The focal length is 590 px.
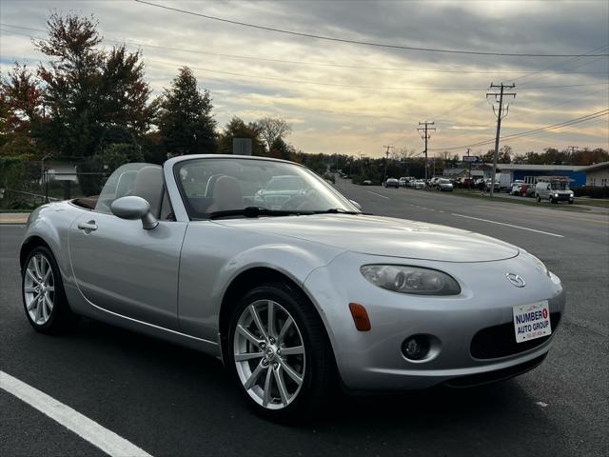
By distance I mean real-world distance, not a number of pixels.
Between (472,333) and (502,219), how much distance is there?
741 inches

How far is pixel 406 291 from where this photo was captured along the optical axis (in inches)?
111

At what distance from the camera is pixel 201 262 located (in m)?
3.42

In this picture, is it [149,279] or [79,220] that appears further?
[79,220]

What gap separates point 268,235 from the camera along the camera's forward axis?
10.7 feet

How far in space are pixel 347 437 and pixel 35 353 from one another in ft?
8.42

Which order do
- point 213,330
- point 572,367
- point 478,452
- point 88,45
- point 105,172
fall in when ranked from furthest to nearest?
point 88,45
point 105,172
point 572,367
point 213,330
point 478,452

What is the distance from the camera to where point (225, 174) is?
4.10m

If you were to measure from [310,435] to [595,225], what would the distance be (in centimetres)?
1890

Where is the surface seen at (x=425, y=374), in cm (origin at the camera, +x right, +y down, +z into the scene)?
(57, 69, 279)

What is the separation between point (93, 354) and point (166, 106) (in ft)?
204

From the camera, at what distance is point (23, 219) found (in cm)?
1786

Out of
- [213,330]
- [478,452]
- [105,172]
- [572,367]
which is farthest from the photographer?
[105,172]

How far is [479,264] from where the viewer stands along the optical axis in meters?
3.09

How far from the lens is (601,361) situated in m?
4.33

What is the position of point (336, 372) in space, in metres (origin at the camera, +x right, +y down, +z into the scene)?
(0.16, 0.70, 2.89)

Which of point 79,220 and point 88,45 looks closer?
point 79,220

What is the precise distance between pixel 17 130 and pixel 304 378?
152ft

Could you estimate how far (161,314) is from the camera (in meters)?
3.69

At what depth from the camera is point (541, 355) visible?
319 centimetres

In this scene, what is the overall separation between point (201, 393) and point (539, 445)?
188 centimetres

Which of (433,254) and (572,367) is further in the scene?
(572,367)

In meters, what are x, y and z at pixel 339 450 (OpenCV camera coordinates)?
(0.16, 1.05, 2.81)
